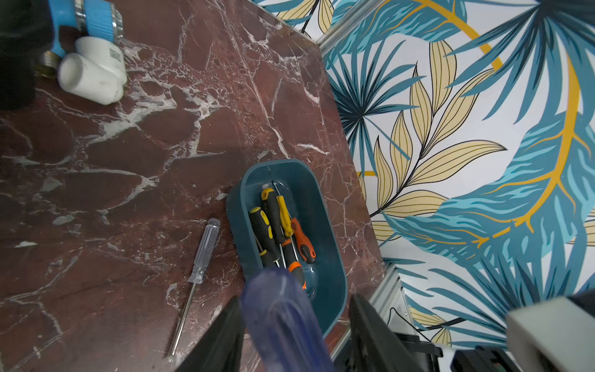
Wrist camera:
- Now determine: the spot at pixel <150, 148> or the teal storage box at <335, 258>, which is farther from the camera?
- Comparing the spot at pixel <150, 148> with the teal storage box at <335, 258>, the object at greater depth is the teal storage box at <335, 258>.
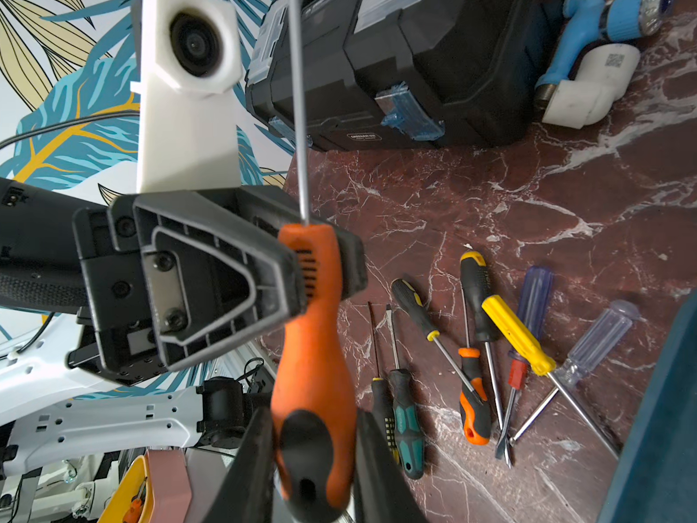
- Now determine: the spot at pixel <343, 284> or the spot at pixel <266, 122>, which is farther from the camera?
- Comparing the spot at pixel <343, 284> with the spot at pixel <266, 122>, the object at greater depth is the spot at pixel <266, 122>.
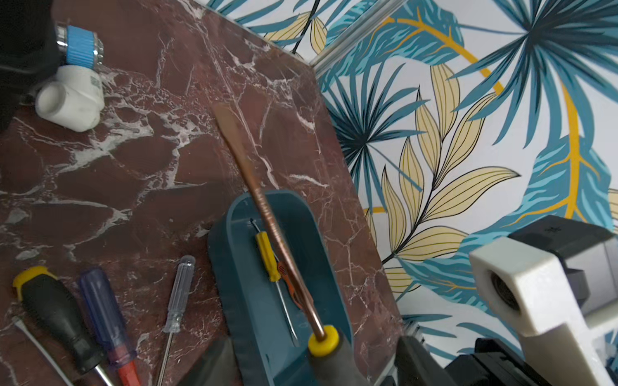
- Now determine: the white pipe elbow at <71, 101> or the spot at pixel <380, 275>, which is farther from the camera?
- Comparing the white pipe elbow at <71, 101> with the spot at pixel <380, 275>, the object at greater depth is the spot at pixel <380, 275>.
